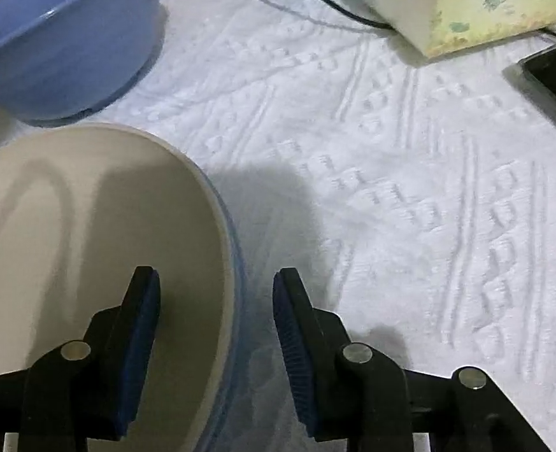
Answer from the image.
### What's the z-distance of the point at (200, 227) from the camera in mm?
130

### The point at (298, 158) or the point at (247, 288): which one is farther away from the camera?
point at (298, 158)

### Find the depth of the point at (472, 22). Use mm.
162

### does the point at (426, 179) sit further than 200mm away from the lens
no

